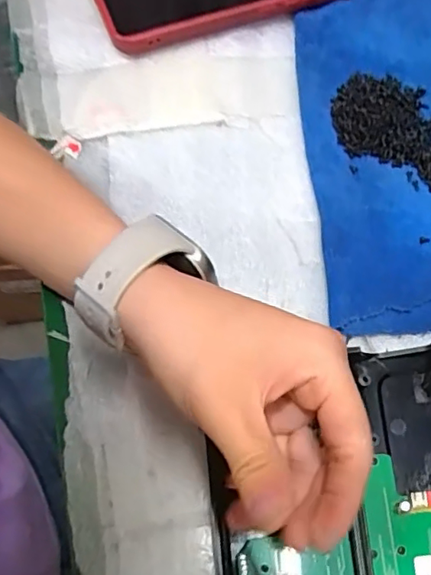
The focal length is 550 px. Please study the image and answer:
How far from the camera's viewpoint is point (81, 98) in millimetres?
374

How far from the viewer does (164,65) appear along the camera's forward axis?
37.6 centimetres

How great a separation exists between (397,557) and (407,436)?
6.3cm

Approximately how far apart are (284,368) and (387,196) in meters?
0.166

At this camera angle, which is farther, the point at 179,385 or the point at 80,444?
the point at 80,444

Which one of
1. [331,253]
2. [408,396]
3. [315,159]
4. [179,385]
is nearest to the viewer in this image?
[179,385]

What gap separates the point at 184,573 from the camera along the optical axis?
0.809 feet

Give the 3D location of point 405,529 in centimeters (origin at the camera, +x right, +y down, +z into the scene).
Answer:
(9.2, 11.7, 24.2)

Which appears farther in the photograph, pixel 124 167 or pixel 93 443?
pixel 124 167

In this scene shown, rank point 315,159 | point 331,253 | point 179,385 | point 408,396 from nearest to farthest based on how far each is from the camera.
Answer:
point 179,385
point 408,396
point 331,253
point 315,159

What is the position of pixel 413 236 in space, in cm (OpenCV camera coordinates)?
(11.3, -2.6, 31.7)

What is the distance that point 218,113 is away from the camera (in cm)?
36.1

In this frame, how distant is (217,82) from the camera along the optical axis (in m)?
0.368

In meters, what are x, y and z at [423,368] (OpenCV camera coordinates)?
(0.110, 0.043, 0.279)

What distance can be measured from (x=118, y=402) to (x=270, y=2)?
25.7 centimetres

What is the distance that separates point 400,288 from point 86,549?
0.698ft

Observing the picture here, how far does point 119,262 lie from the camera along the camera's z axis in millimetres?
233

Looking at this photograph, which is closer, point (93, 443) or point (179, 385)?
point (179, 385)

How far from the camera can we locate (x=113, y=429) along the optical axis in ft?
0.935

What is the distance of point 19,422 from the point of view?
470 millimetres

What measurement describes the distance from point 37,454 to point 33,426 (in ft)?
0.087

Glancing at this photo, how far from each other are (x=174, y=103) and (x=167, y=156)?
0.035 m

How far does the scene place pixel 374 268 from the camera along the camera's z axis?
1.012 ft
